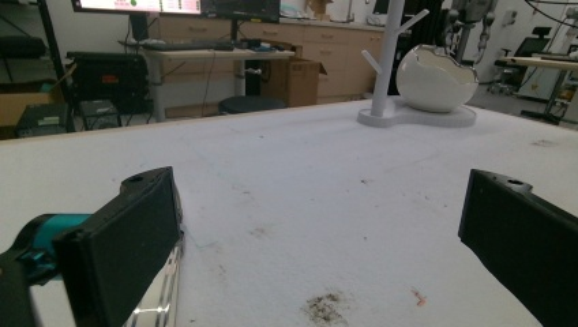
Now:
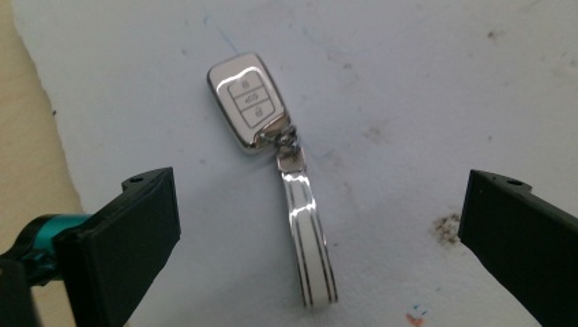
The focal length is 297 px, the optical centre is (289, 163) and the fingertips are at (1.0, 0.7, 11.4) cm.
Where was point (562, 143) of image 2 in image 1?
[428, 243]
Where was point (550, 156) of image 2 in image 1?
[419, 251]
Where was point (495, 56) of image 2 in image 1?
[367, 192]
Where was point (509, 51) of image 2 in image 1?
[377, 189]
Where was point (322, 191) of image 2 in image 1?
[195, 271]
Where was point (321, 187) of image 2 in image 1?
[195, 268]
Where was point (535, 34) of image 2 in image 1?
[395, 182]
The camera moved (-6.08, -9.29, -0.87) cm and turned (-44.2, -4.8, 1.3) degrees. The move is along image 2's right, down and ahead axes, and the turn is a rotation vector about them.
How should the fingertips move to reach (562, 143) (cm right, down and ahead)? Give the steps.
Match in image 1: (428, 243)
Lens distortion: small
With the camera's turn undone = (428, 243) rotated by (44.2, 4.8, -1.3) degrees = (478, -9)
Disparity in y = -9 - 143 = -152 px
Pixels from centre = -9 - 163 = -172 px
Depth = (focal length * move down - pixels from centre * move ahead) / disparity = (297 * (-9.29) - (-172) * (-0.87)) / (-152) = (-2759.13 - 149.64) / (-152) = -2908.77 / (-152) = 19.1 cm
Right of the camera ≈ 17.8 cm
Down from the camera ≈ -1.3 cm
From the fingertips = (right, down, depth) - fingertips = (17.8, -1.3, 19.1) - (1.0, 0.7, 11.4) = (16.8, -2.0, 7.7) cm
If I closed now, would that point be between the fingertips? no
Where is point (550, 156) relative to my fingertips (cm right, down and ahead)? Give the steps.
Match in image 1: (419, 251)
Lens distortion: small
With the camera's turn undone = (419, 251) rotated by (44.2, 4.8, -1.3) degrees = (463, 1)
Disparity in y = 1 - 156 = -155 px
Pixels from centre = 1 - 163 = -162 px
Depth = (focal length * move down - pixels from centre * move ahead) / disparity = (297 * (-9.29) - (-162) * (-0.87)) / (-155) = (-2759.13 - 140.94) / (-155) = -2900.07 / (-155) = 18.7 cm
Right of the camera ≈ 16.6 cm
Down from the camera ≈ -0.5 cm
From the fingertips = (right, down, depth) - fingertips = (16.6, -0.5, 18.7) - (1.0, 0.7, 11.4) = (15.6, -1.2, 7.3) cm
If I closed now, would that point be between the fingertips? no
